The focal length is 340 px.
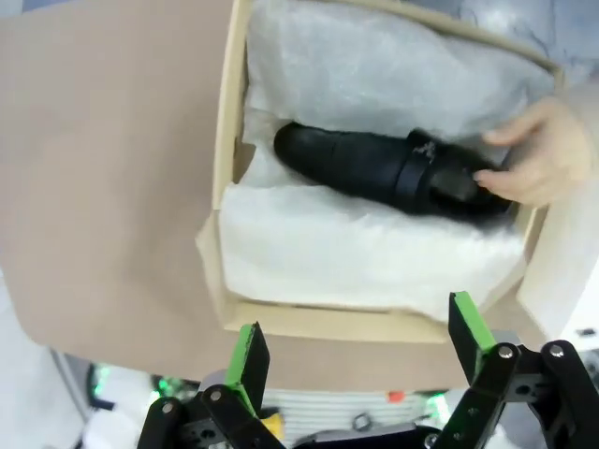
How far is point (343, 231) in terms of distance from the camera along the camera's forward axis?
12.17 inches

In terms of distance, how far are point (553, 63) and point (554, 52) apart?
1.335 meters

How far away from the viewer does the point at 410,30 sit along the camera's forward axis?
0.848 feet

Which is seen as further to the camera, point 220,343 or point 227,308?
point 220,343

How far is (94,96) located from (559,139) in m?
0.511

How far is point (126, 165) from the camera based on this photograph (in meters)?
0.396

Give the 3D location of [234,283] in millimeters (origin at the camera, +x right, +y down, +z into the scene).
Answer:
(-79, 64, 398)

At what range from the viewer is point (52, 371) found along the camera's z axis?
156.3 centimetres

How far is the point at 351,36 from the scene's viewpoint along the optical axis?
0.880 feet

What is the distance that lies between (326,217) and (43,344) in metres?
0.638

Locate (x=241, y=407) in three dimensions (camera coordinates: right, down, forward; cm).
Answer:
(-1.6, 4.8, 8.2)

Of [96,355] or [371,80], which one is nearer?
[371,80]

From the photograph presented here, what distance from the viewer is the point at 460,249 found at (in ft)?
1.052

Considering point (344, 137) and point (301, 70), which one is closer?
point (301, 70)

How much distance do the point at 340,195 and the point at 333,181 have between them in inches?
0.58

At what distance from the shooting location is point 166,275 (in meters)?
0.461

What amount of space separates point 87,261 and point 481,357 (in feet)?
1.724

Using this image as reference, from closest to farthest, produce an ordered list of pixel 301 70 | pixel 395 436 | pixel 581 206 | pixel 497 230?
pixel 395 436 → pixel 301 70 → pixel 497 230 → pixel 581 206

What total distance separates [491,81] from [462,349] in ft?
0.954

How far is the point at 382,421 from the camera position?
2.637 feet

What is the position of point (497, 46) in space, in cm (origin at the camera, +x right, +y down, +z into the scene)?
(20.1, -18.8, 27.0)

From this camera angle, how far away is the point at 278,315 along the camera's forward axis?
47.4 cm

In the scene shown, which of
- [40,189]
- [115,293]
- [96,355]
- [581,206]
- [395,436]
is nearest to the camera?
[395,436]
